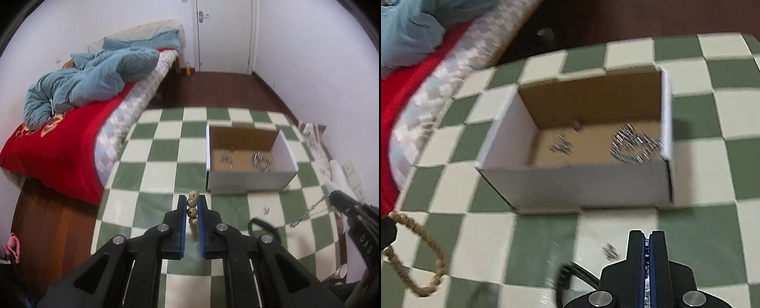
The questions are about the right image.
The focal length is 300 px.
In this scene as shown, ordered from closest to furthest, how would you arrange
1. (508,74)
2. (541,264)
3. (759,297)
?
(759,297) < (541,264) < (508,74)

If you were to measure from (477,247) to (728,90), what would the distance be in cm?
36.1

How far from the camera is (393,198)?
0.531m

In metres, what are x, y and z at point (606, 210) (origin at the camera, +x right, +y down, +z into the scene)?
(0.035, 0.056, 0.287)

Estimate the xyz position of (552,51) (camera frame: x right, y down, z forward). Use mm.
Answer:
(-112, -533, 1503)

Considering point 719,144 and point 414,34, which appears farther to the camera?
point 414,34

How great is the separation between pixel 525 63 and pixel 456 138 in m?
0.187

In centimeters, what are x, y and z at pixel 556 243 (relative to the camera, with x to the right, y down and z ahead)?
(-1.6, 8.7, 28.3)

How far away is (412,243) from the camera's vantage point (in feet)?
1.156

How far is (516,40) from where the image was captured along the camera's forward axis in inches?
68.79

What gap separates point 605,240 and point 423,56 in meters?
0.637

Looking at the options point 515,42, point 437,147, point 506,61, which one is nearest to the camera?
point 437,147

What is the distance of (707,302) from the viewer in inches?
2.65

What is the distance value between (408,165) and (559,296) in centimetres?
40.7

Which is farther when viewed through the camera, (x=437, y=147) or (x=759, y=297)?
(x=437, y=147)

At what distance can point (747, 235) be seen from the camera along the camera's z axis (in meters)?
0.220

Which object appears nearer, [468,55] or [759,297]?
[759,297]

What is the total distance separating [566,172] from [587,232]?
0.223 feet

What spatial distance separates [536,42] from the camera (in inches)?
64.71

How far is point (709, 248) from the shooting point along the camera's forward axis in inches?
8.92

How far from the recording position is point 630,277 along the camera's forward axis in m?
0.089

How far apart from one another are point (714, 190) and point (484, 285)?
0.253 meters

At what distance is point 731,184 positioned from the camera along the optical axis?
256 millimetres
